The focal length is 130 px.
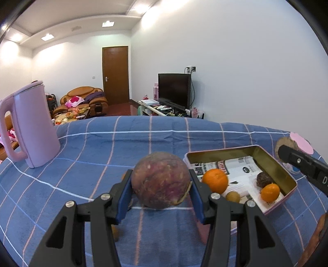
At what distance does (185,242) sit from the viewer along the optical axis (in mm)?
117

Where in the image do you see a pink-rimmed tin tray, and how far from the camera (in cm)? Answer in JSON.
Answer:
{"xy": [266, 156], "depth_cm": 20.6}

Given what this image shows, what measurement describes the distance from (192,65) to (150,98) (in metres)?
1.50

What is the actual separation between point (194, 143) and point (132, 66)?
4123 mm

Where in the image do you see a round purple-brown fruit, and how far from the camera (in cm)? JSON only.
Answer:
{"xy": [161, 183], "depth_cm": 8.2}

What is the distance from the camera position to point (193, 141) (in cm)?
28.3

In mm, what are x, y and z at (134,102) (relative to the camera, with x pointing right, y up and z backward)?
(-854, 1235, -3903)

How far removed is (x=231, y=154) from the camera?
0.782 feet

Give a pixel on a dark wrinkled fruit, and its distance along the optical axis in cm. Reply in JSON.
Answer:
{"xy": [264, 178], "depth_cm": 16.8}

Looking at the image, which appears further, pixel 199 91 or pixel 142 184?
pixel 199 91

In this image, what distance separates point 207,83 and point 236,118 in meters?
0.54

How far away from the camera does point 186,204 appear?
17.2 cm

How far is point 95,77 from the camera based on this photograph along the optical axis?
3255 millimetres

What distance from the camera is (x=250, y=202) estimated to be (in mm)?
60

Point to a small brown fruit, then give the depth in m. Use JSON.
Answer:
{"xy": [233, 196], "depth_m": 0.153}

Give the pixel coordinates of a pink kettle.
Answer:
(31, 127)

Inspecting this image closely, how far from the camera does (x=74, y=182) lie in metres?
0.19

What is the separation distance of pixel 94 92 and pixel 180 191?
12.004ft

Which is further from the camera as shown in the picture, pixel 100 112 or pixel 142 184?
pixel 100 112

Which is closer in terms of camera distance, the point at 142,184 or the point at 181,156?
the point at 142,184

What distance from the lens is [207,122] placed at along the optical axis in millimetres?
305

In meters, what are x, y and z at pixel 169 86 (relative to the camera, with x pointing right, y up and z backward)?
(0.138, 0.776, -1.704)
